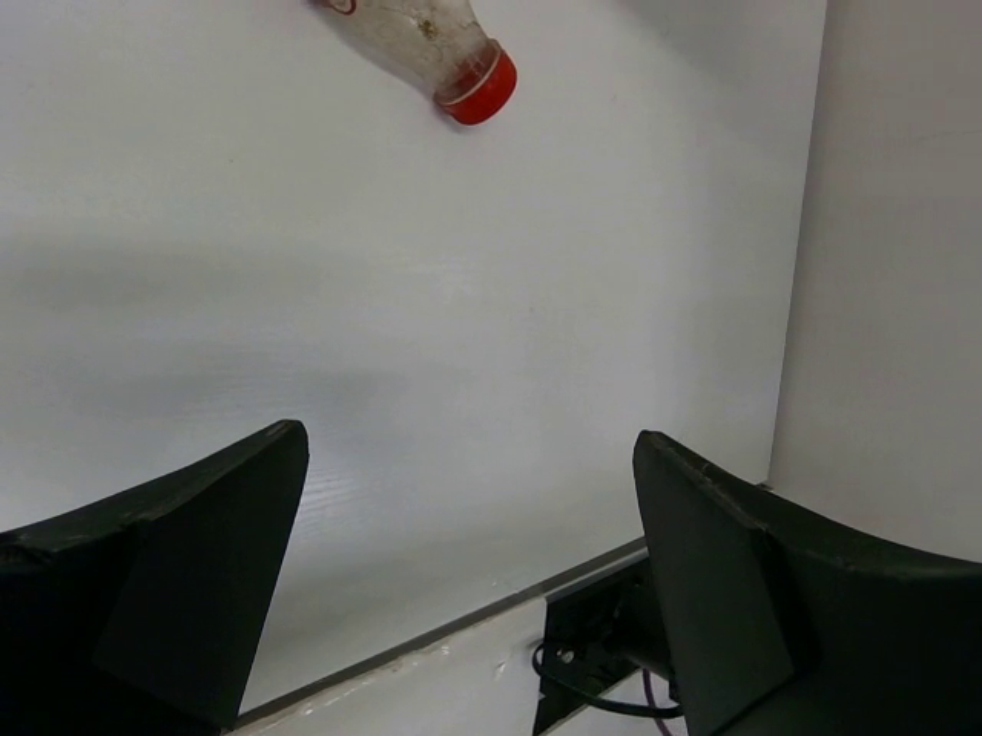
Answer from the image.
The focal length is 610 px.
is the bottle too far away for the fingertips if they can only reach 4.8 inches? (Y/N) Y
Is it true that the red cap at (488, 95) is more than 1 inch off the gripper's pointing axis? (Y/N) N
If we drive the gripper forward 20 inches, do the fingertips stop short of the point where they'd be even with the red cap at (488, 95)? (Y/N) N
